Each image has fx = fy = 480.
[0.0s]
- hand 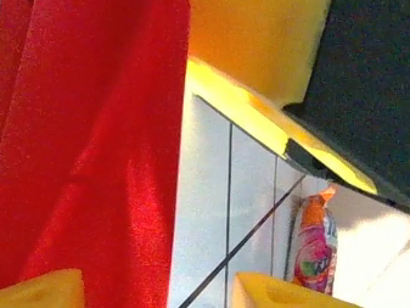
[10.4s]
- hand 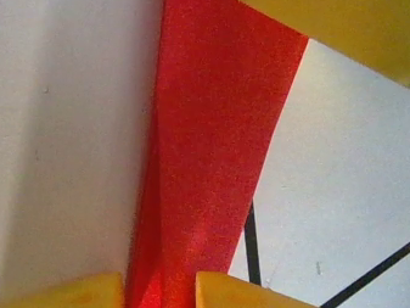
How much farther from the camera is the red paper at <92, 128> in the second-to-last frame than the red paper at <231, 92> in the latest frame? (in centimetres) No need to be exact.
2
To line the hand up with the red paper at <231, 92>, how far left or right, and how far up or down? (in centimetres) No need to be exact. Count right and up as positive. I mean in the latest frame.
2, 3
